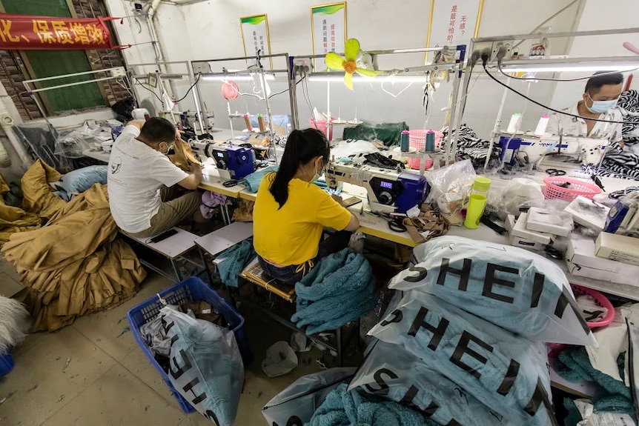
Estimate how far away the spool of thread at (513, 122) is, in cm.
235.2
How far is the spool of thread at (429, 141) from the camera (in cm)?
185.7
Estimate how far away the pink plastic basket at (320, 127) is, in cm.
304.5
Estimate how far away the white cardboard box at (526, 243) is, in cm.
146.9
